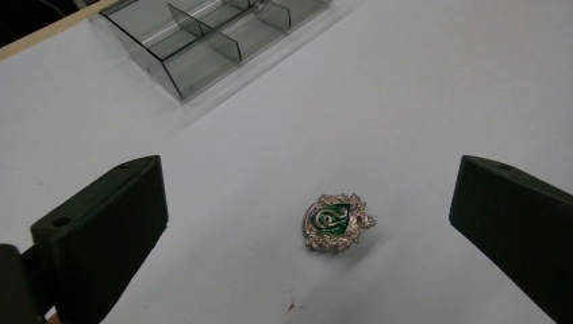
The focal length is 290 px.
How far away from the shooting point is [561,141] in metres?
0.172

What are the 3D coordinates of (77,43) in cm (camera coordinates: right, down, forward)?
(-23.4, -13.3, 32.5)

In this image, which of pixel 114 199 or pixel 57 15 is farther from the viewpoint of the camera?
pixel 57 15

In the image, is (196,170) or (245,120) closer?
(196,170)

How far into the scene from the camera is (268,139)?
20.5 centimetres

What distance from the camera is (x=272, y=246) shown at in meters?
0.161

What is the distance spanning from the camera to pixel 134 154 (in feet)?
0.709

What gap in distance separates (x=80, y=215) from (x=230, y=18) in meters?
0.257

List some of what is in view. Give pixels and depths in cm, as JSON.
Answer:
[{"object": "crest pin", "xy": [337, 223], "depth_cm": 15.3}]

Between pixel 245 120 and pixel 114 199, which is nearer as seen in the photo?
pixel 114 199

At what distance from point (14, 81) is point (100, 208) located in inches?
13.51

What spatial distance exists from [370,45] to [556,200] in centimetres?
21.7

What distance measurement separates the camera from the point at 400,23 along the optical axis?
0.261 meters

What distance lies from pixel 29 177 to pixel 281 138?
0.191 metres

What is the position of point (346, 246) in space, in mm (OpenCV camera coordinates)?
(30, 42, 145)

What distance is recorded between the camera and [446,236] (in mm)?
151

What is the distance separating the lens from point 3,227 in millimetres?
194

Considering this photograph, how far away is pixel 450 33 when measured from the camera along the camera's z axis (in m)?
0.244
